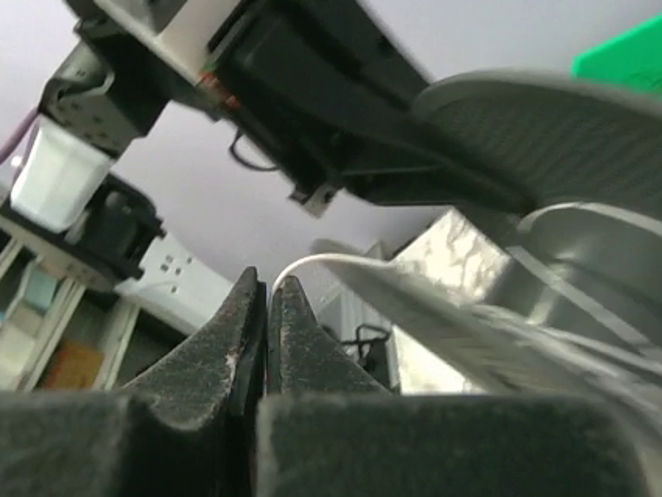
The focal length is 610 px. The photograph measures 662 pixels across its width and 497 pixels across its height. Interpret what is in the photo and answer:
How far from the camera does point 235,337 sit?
0.101 metres

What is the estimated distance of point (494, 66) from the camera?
79.2 centimetres

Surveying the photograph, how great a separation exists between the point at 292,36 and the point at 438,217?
2.410ft

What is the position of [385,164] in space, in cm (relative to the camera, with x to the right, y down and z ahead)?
(2.2, -3.4, 24.8)

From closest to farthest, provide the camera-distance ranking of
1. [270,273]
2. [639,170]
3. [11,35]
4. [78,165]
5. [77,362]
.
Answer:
[639,170], [78,165], [11,35], [270,273], [77,362]

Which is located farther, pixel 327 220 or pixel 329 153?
pixel 327 220

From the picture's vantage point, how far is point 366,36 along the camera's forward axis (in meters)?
0.226

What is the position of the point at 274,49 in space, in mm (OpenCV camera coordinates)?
(-20, -71, 212)

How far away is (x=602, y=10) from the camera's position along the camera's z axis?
2.456 ft

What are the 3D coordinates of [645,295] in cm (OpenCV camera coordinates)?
(9.5, 1.4, 18.9)

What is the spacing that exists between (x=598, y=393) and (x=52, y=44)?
779mm

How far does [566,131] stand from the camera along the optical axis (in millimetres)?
179

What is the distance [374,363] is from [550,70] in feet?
1.454

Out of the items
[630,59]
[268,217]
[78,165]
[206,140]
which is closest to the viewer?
[78,165]

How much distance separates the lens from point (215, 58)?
21.4 centimetres

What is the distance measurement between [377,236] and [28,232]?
21.95 inches

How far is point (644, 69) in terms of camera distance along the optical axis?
629mm

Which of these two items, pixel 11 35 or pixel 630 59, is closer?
pixel 630 59

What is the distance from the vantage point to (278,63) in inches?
8.39

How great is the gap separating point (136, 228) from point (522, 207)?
42.5cm

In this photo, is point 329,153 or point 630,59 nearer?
point 329,153

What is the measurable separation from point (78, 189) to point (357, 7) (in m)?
0.315

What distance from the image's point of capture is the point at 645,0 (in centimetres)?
74.2
